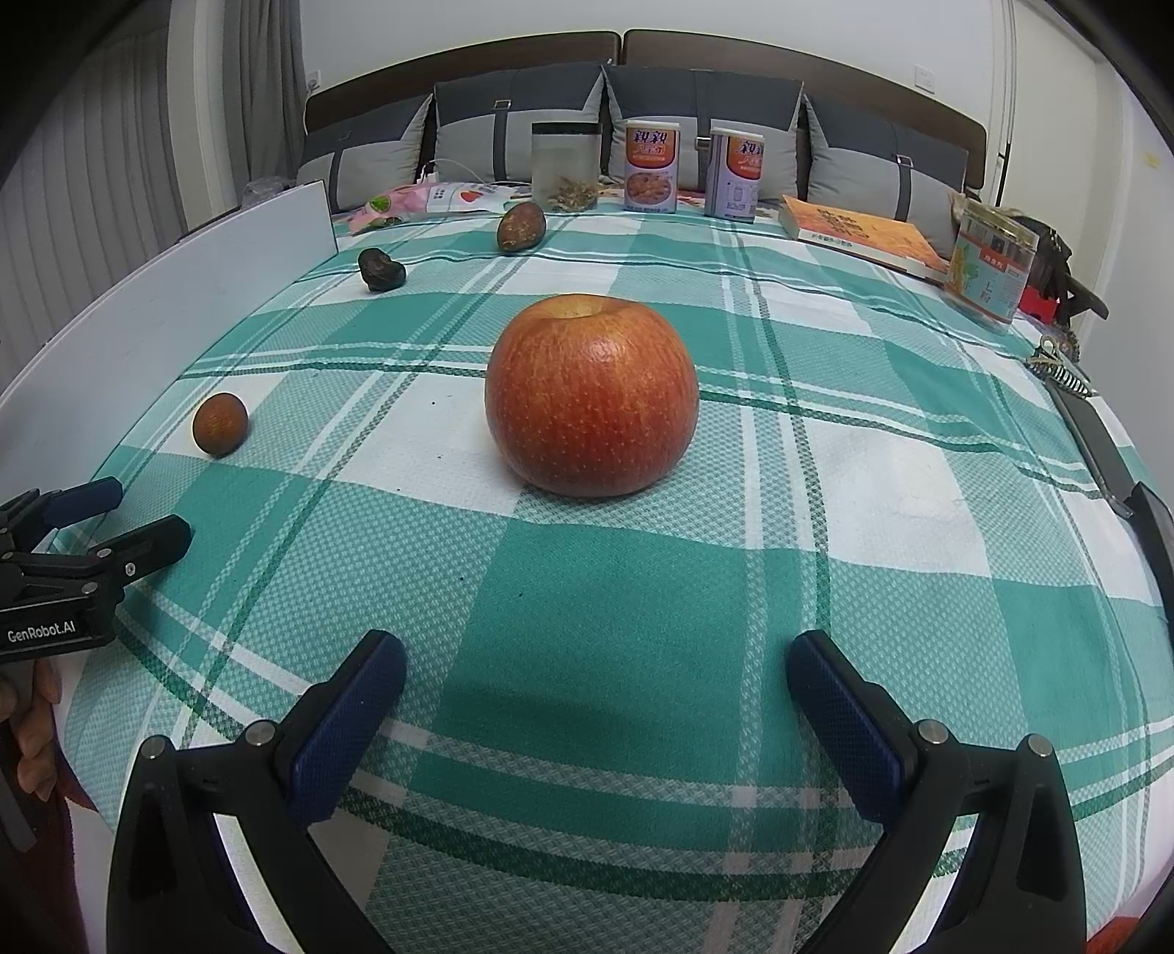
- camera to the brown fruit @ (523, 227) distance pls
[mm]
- Approximately 318 mm.
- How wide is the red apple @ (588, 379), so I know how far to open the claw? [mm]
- 63 mm or so.
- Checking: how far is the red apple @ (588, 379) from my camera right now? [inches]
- Roughly 4.5 in.
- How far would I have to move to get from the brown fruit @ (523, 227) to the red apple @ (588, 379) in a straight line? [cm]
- Estimated: 28.8 cm.
